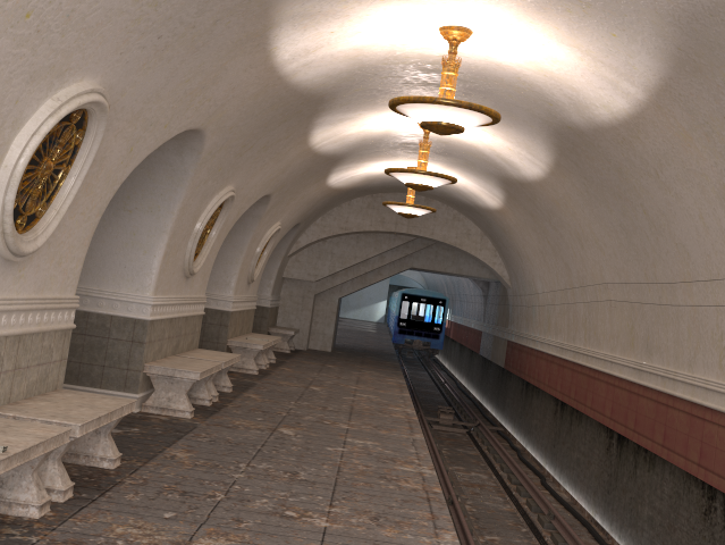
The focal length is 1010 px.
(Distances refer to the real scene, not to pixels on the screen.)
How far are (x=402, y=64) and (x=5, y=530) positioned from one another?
20.7ft

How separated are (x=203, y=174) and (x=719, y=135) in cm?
533

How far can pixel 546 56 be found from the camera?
892cm

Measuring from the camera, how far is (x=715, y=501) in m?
9.29

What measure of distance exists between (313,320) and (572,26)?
18321mm

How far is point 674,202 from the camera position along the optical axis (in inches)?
377

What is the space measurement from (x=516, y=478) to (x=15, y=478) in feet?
35.9

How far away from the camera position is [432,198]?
906 inches

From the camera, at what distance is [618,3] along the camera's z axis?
23.0 feet

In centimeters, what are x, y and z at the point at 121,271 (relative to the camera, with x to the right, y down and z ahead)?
(-255, -1, 1072)

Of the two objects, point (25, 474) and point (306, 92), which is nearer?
point (25, 474)

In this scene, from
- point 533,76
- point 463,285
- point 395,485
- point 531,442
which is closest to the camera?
point 395,485

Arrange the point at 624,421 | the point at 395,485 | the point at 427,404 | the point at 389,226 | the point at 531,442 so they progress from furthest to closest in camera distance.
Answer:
the point at 427,404 > the point at 389,226 > the point at 531,442 > the point at 624,421 > the point at 395,485

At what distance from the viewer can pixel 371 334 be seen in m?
40.8

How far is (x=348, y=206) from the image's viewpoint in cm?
2327

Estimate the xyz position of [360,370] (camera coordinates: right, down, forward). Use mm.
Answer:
(-44, 2008, 20778)

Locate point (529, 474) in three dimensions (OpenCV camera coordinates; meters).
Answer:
(2.80, 3.37, 16.99)

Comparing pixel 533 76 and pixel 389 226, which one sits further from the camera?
pixel 389 226

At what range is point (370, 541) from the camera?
6.57m

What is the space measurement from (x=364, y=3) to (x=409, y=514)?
399 centimetres

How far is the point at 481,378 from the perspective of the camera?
29.2 m

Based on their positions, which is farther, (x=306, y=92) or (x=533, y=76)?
(x=306, y=92)

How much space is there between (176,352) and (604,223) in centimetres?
555
